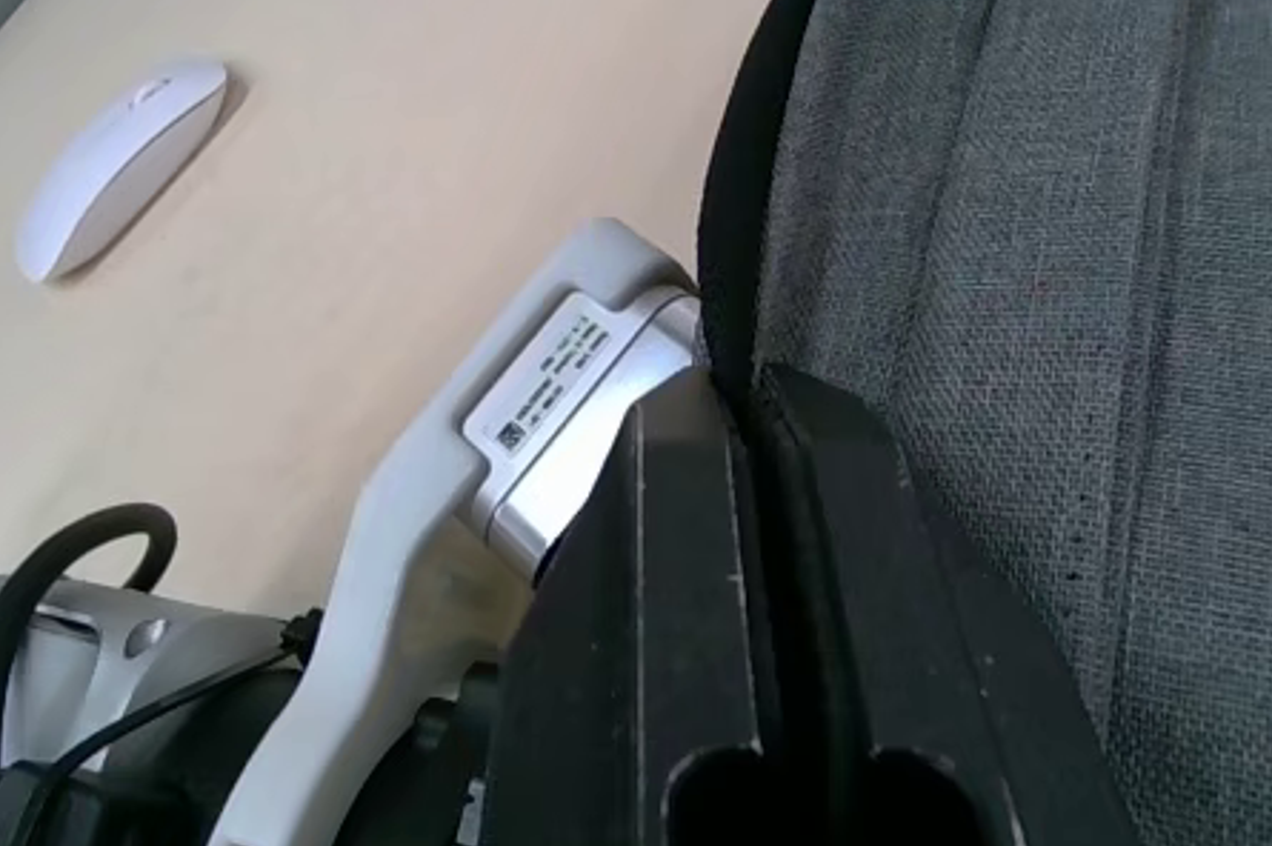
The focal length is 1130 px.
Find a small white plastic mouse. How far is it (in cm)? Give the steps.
Position in the image: (124, 158)
Edge pixels: (21, 261), (219, 63)
Span in pixels = √((219 - 21)² + (261 - 63)²) = 280 px
True span ≈ 11.2 cm
Depth = focal length × true span / span in pixels = 1130 × 11.2 / 280 = 45.2 cm
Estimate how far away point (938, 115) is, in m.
0.12
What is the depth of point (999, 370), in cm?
9.8
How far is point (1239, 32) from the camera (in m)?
0.12
